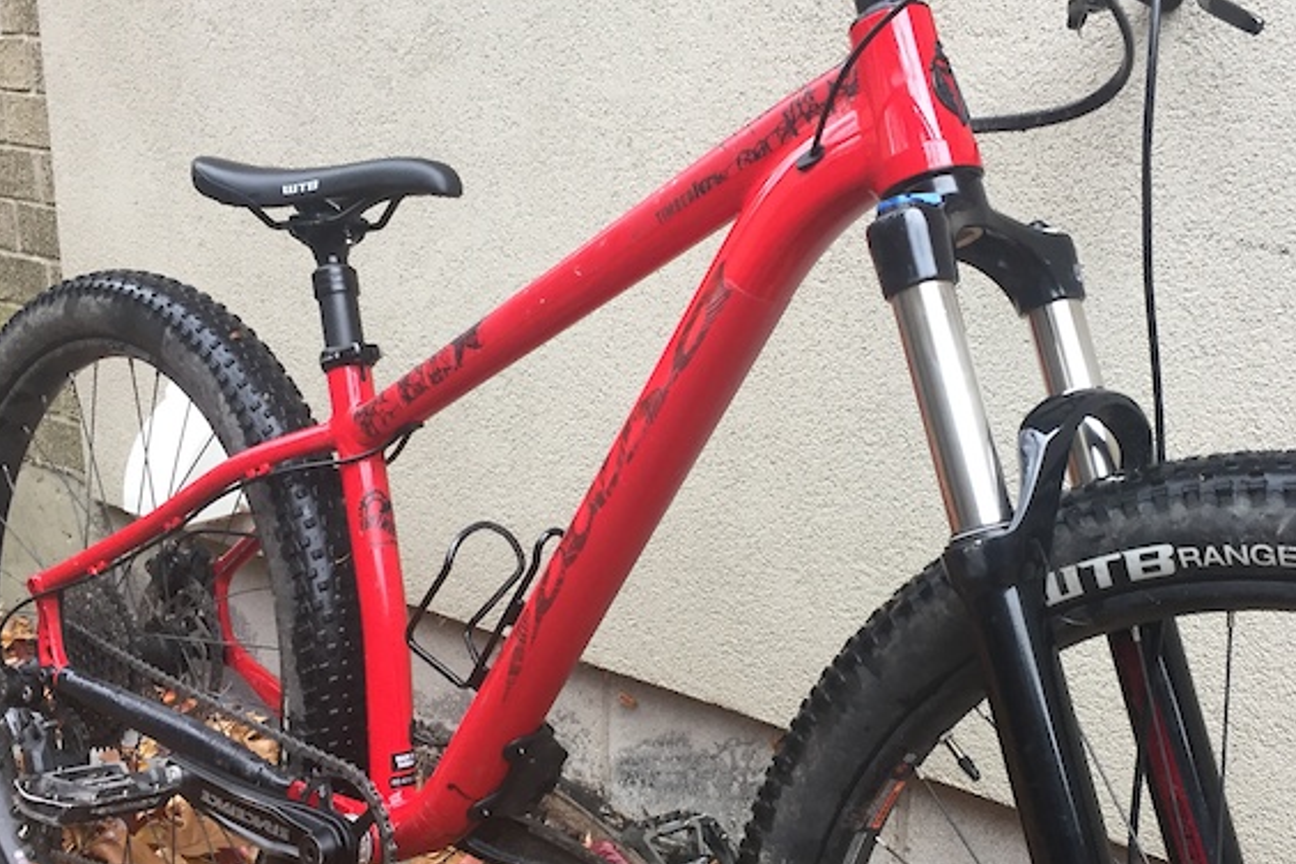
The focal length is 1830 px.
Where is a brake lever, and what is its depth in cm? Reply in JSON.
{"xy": [1170, 3], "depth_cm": 126.5}
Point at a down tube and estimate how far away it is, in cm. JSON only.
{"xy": [644, 476], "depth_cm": 123.6}
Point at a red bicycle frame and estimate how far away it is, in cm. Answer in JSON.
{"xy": [656, 433], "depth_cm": 121.8}
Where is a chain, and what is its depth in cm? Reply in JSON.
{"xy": [295, 750], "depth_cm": 141.5}
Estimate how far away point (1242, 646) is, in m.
1.496
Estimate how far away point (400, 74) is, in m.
1.910
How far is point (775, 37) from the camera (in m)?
1.609
